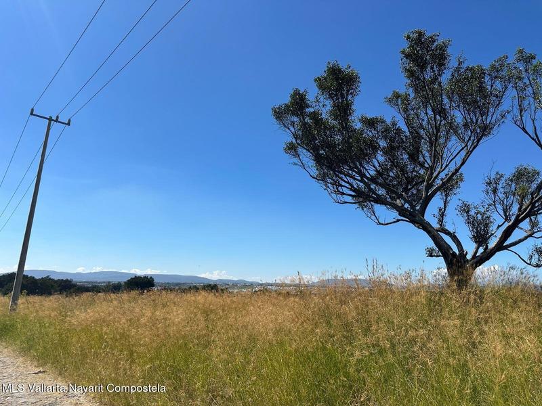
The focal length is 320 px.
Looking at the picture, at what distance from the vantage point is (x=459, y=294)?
5.84m

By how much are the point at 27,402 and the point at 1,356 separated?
4.90 m

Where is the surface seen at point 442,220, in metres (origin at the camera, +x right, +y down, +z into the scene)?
(9.65, 0.97, 18.06)

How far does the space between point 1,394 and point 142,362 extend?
245cm

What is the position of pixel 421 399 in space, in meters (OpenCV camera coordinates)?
(1.51, 1.97, 3.21)

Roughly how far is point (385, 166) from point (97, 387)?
1548 centimetres

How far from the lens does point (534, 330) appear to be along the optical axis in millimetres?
4137

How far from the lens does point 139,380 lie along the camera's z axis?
5.18 m

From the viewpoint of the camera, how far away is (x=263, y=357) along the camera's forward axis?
15.8ft

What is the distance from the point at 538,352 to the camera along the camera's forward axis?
3279 mm

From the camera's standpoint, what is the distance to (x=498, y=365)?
128 inches

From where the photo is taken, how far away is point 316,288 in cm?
698

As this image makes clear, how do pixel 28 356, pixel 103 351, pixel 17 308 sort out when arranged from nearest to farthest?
pixel 103 351
pixel 28 356
pixel 17 308

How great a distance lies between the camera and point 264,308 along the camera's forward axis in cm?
703

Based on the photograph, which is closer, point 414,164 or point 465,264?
point 465,264

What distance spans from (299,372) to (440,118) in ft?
45.6

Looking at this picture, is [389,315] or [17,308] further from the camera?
[17,308]

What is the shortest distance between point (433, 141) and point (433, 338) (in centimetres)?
1363

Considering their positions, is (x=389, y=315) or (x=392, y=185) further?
(x=392, y=185)

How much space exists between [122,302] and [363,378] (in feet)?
36.8

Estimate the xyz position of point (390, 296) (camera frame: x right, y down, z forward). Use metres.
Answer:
(2.16, 1.69, 5.78)

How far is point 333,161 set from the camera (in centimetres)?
1557

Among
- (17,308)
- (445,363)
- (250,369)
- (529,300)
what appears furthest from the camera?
(17,308)
